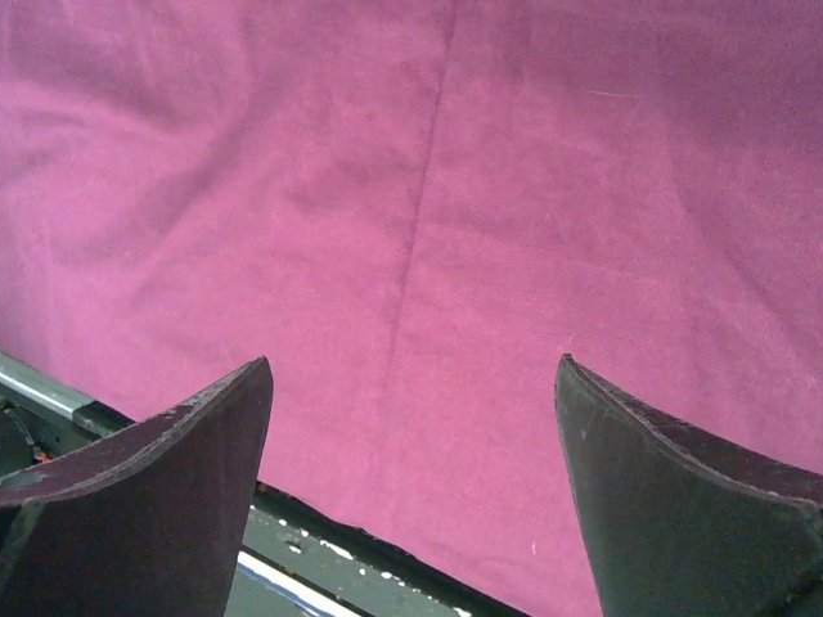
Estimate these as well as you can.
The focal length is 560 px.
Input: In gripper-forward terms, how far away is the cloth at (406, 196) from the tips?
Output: I'd say 13 cm.
